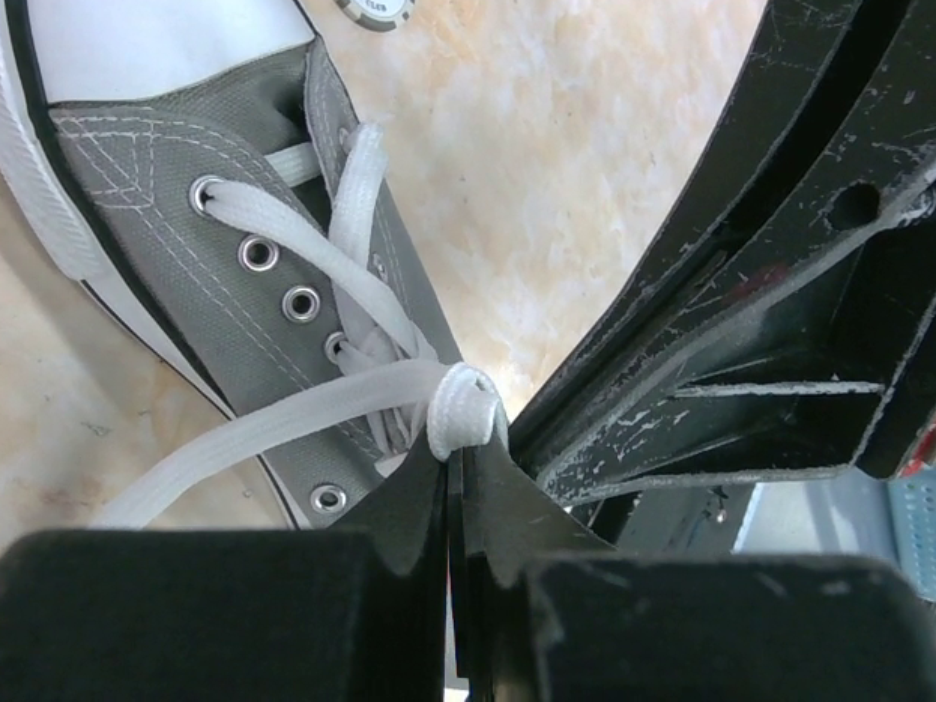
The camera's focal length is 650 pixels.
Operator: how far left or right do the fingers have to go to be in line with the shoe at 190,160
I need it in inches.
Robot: 2.2 to the left
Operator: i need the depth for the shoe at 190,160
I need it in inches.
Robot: 5.4
